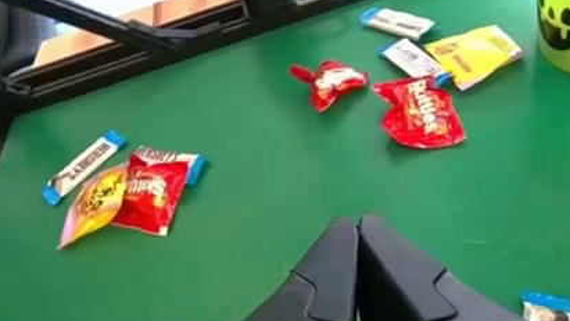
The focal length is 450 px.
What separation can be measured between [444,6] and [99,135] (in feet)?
1.386

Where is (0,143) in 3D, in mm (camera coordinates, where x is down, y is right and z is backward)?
(-20, -344, -569)

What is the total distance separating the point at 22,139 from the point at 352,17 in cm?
42.4

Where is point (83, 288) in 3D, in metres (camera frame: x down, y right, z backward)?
(0.106, -0.166, -0.387)

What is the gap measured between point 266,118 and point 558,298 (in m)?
0.299

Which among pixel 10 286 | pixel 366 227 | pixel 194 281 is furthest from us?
pixel 10 286

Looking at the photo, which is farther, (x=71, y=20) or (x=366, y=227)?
(x=71, y=20)

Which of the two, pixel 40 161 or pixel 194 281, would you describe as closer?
pixel 194 281

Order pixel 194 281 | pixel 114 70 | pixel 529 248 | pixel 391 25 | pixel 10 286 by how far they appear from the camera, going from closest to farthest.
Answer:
pixel 529 248 → pixel 194 281 → pixel 10 286 → pixel 391 25 → pixel 114 70

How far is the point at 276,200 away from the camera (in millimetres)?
390

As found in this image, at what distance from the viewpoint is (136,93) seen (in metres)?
0.560

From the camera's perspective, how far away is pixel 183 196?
0.425m

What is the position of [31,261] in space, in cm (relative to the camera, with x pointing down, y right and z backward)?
(9.2, -22.9, -42.4)

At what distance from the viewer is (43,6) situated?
504 millimetres

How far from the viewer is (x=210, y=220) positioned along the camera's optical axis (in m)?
0.397

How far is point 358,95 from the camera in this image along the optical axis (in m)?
0.448

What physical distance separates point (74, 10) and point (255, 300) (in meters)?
0.389

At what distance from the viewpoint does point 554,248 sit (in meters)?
0.295

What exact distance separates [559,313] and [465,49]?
263mm

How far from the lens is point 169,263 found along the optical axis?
379mm

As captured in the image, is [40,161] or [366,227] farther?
[40,161]

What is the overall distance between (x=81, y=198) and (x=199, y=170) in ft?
0.360

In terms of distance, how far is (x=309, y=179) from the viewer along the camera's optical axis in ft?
1.294
